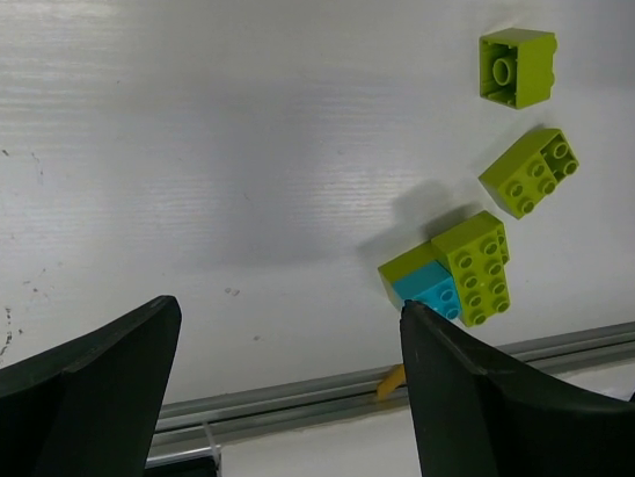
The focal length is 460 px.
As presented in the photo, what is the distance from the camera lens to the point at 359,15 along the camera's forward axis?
0.217 meters

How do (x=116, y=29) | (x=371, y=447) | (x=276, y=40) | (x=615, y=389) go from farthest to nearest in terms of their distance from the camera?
(x=615, y=389) > (x=371, y=447) > (x=276, y=40) > (x=116, y=29)

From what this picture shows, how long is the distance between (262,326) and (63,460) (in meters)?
0.208

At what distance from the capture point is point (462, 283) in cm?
26.2

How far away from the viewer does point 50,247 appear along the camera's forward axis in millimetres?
221

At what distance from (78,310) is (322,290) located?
0.462ft

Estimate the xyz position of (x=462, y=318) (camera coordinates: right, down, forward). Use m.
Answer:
(0.090, 0.050, 0.282)

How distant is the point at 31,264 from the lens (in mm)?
222

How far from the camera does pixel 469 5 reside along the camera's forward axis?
0.756ft

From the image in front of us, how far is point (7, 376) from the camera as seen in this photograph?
0.257 feet

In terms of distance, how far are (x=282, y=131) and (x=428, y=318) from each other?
0.141 meters

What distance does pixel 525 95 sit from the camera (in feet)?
0.749

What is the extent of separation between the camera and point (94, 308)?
244 millimetres

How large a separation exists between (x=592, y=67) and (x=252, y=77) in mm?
198

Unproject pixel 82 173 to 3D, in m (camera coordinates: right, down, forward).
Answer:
(-0.110, -0.030, 0.210)

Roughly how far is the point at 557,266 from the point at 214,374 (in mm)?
260

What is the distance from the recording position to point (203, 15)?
19.7cm

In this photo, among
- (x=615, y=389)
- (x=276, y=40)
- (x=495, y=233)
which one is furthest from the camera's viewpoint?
(x=615, y=389)

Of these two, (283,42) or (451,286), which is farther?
(451,286)

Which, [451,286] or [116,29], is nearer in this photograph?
[116,29]

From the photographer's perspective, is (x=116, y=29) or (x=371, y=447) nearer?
(x=116, y=29)

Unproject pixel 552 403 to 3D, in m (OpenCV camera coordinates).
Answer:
(0.033, 0.023, 0.065)

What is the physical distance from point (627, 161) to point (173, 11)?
298 mm
